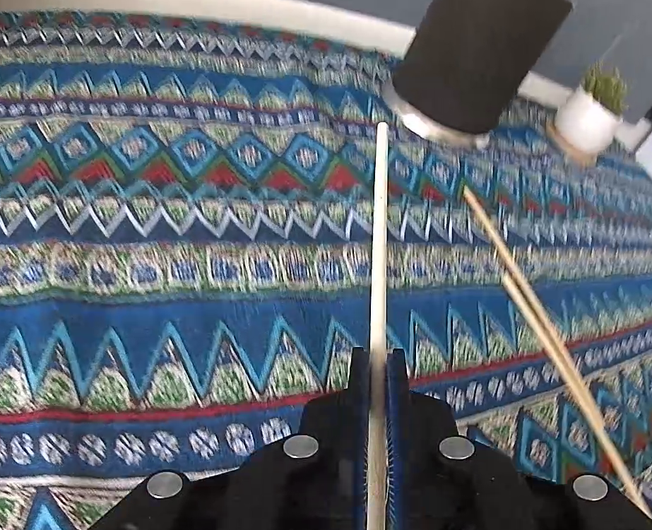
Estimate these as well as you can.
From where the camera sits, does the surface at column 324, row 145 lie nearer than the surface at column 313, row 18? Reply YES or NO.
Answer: YES
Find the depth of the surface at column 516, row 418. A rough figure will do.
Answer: Estimated at 20 centimeters.
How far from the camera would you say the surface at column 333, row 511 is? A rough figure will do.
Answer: I'd say 7 centimeters.
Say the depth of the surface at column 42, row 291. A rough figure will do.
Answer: About 16 centimeters.
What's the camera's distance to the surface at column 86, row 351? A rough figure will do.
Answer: It's roughly 16 centimeters from the lens.
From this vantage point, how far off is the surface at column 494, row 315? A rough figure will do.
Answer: Roughly 24 centimeters from the viewpoint.
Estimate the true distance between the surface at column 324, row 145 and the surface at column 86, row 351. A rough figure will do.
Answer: Approximately 20 centimeters.
